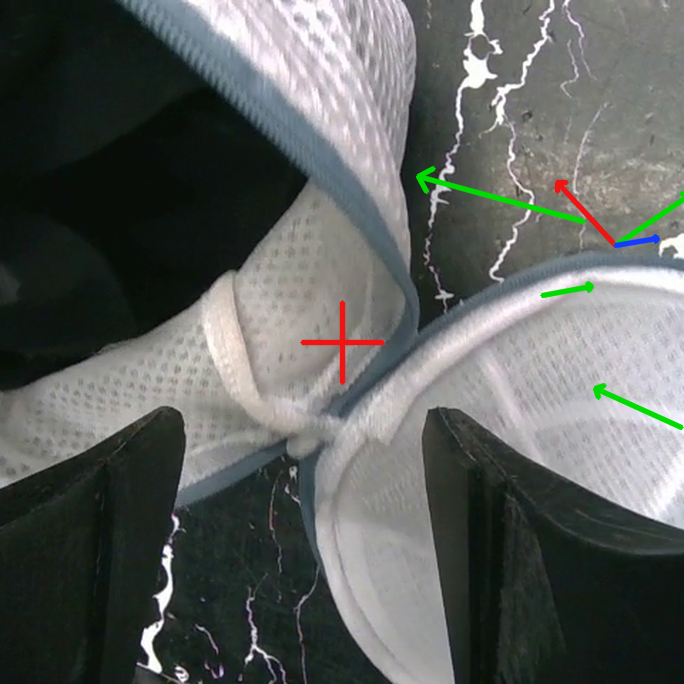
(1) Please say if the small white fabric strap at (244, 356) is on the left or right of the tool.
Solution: For alignment with the small white fabric strap at (244, 356), the direction of travel is left.
